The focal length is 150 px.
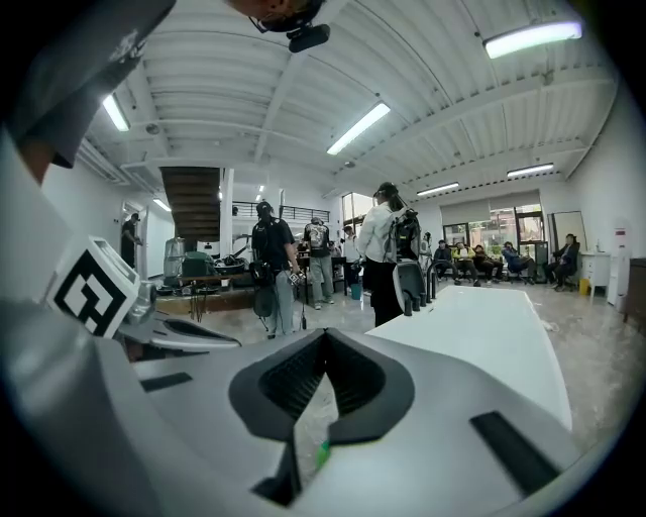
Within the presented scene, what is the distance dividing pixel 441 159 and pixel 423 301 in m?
3.518

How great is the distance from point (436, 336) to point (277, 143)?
3.337m

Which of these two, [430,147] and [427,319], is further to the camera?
[430,147]

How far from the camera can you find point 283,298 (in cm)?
145.4

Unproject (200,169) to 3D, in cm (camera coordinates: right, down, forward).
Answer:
(-268.1, -184.9, 250.8)

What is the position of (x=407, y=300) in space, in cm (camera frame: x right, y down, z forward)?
(48.4, 26.8, 80.6)

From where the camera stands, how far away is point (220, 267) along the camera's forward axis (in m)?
1.382

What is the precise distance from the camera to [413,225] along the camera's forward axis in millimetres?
1124

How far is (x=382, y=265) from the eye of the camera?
3.975ft

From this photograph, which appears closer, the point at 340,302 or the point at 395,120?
the point at 395,120

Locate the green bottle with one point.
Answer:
(321, 451)

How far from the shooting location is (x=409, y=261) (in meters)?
1.147

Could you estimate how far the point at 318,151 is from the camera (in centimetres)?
271.8

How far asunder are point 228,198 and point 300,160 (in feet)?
5.715

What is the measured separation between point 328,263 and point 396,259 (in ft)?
5.480

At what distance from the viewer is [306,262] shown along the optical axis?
2852 millimetres

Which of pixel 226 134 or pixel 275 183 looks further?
pixel 275 183

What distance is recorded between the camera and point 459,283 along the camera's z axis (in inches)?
125.12
